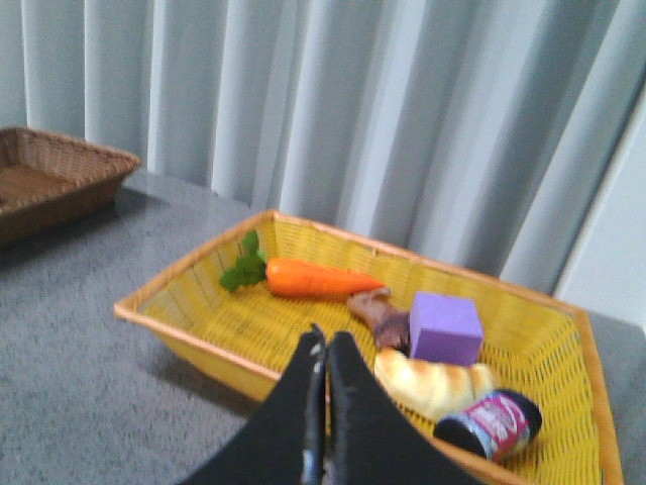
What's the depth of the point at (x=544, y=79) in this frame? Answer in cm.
64.6 centimetres.

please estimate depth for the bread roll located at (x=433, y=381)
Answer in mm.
427 millimetres.

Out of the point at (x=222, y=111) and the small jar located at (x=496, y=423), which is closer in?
The small jar located at (x=496, y=423).

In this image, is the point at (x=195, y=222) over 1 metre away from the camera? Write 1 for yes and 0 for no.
0

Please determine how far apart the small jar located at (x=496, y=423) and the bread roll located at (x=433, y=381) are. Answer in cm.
6.6 centimetres.

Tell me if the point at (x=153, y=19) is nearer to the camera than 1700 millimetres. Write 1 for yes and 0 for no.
1

